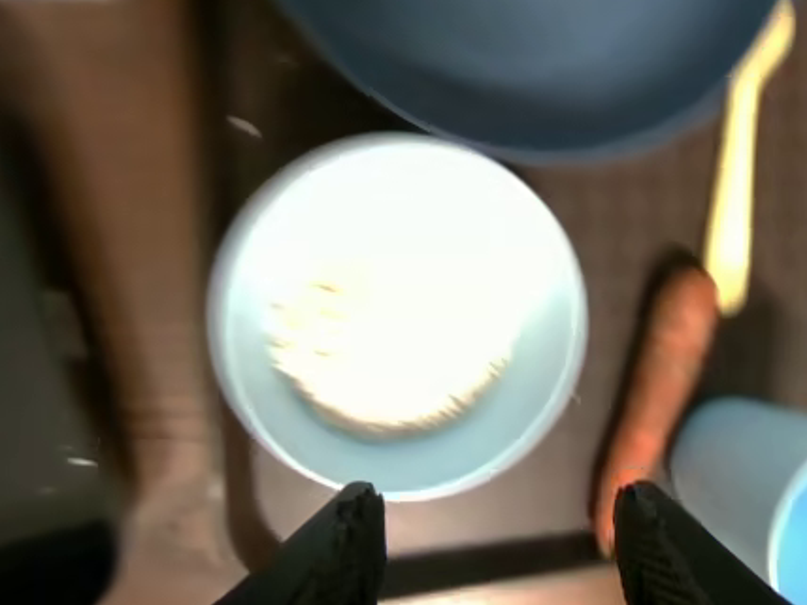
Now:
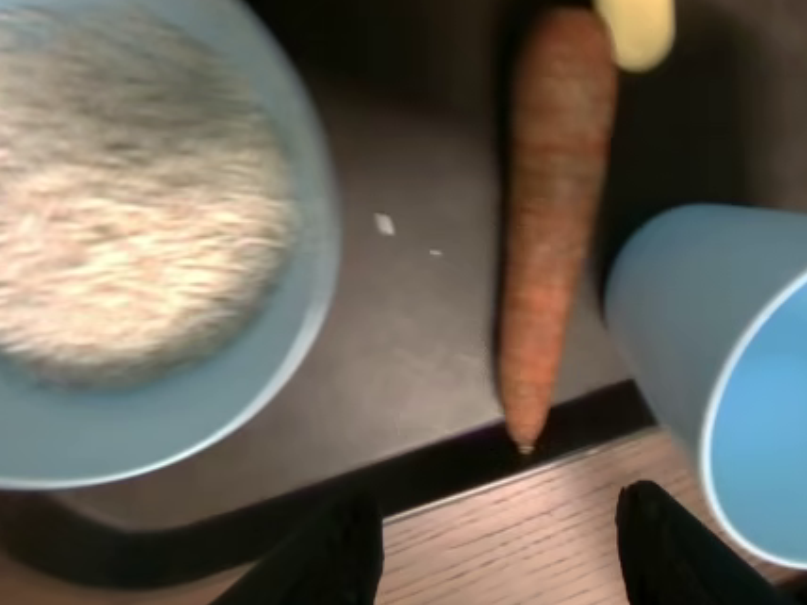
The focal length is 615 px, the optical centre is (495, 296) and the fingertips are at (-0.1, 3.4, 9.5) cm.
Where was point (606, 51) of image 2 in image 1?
[713, 299]
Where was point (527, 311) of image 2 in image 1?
[633, 446]
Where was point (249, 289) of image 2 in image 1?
[472, 397]
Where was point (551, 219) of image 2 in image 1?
[664, 390]
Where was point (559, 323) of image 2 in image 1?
[650, 460]
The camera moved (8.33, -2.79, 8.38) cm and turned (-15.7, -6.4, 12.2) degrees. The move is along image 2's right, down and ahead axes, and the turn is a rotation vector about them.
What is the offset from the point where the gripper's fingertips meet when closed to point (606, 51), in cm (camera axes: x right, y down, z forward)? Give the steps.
Same point in image 1: (713, 299)
Lens distortion: small
Without the rotation = (713, 299) rotated by (15.7, 6.4, -12.2) degrees = (783, 64)
Parallax in x = 783 - 606 = 177 px
Pixels from centre = 783 - 495 = 288 px
Depth = (focal length * move right - pixels from centre * move ahead) / parallax = (615 * 8.33 - 288 * 8.38) / 177 = (5122.95 - 2413.44) / 177 = 2709.51 / 177 = 15.3 cm
Right of the camera = (x - centre x) * depth / focal length = (606 - 495) * 15.3 / 615 = 2.8 cm
Down from the camera = (y - centre y) * depth / focal length = (51 - 296) * 15.3 / 615 = -6.1 cm
Offset = (right, down, depth) - fingertips = (2.8, -6.1, 15.3) - (-0.1, 3.4, 9.5) = (2.9, -9.5, 5.8) cm
If I closed now, would that point be between the fingertips? no
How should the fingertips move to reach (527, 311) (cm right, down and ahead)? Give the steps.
Same point in image 1: (633, 446)
Lens distortion: small
Without the rotation = (633, 446) rotated by (15.7, 6.4, -12.2) degrees = (715, 238)
Parallax in x = 715 - 527 = 188 px
Pixels from centre = 715 - 495 = 220 px
Depth = (focal length * move right - pixels from centre * move ahead) / parallax = (615 * 8.33 - 220 * 8.38) / 188 = (5122.95 - 1843.6) / 188 = 3279.35 / 188 = 17.4 cm
Right of the camera = (x - centre x) * depth / focal length = (527 - 495) * 17.4 / 615 = 0.9 cm
Down from the camera = (y - centre y) * depth / focal length = (311 - 296) * 17.4 / 615 = 0.4 cm
Offset = (right, down, depth) - fingertips = (0.9, 0.4, 17.4) - (-0.1, 3.4, 9.5) = (1.0, -3.0, 7.9) cm
If I closed now, would that point be between the fingertips? no
